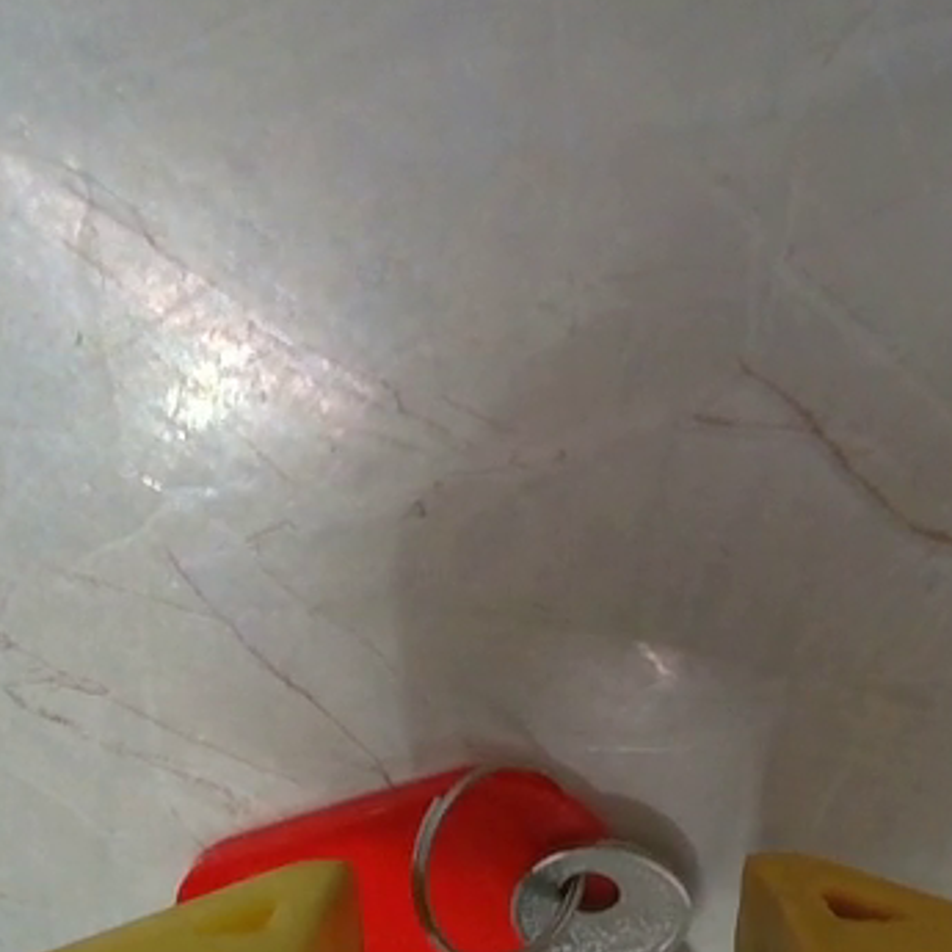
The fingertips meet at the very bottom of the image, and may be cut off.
[request] How far the fingers are from the red tag near (382,873)? Measure in centimeters. Just the number.
[reply] 1.9
[request] From the camera, how far is the small silver key near (616,939)? Measure in centimeters. Just the number.
[reply] 10.2
[request] What left-right and up-down translation of the end effector aligns it with the small silver key near (616,939), leaving depth alone? Measure in centimeters. Just the number. Positive means right and down.
[reply] [0.7, 0.9]
